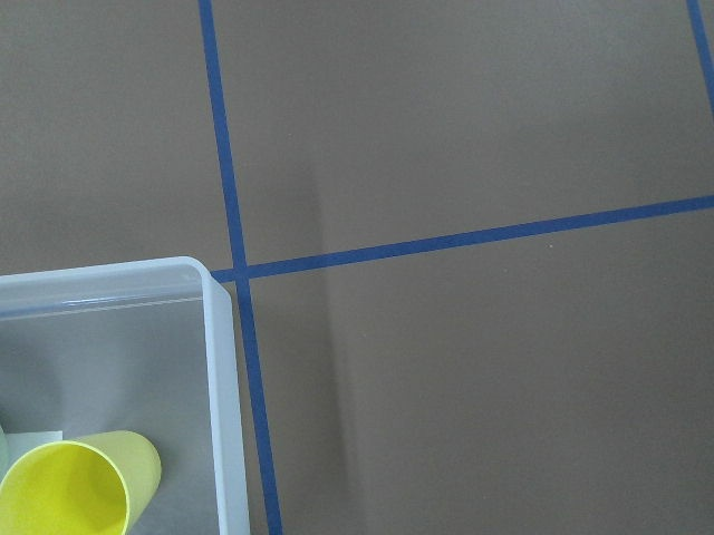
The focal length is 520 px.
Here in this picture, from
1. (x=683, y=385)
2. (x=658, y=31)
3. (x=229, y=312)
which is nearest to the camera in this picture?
(x=229, y=312)

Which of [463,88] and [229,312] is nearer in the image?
[229,312]

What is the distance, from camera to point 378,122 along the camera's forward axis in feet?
1.360

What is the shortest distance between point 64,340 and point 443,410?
0.947ft

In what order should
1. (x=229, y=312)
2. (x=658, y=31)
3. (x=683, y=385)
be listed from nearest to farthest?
(x=229, y=312) < (x=683, y=385) < (x=658, y=31)

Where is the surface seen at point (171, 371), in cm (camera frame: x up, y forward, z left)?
(-7.6, 38.8, 13.9)

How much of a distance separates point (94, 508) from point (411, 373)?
0.803 ft

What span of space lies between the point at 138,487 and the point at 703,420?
0.411m

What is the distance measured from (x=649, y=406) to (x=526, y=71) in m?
0.282

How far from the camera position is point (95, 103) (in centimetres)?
40.8

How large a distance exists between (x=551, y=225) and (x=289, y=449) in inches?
10.46

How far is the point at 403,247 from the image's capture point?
1.327 ft

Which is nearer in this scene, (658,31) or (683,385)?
(683,385)

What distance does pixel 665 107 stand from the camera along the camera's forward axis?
0.425m

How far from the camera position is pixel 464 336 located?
0.398 m

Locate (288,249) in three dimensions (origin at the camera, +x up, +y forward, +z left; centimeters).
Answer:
(1.7, 40.1, 5.3)

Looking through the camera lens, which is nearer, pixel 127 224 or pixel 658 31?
pixel 127 224

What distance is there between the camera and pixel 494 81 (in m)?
0.422

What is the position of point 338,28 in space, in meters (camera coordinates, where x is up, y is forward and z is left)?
(0.197, 0.422, 0.015)

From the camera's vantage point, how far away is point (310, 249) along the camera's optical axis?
402 mm

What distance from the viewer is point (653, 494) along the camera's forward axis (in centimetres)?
39.1

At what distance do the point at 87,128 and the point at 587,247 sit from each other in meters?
0.403

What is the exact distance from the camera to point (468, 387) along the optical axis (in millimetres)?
394
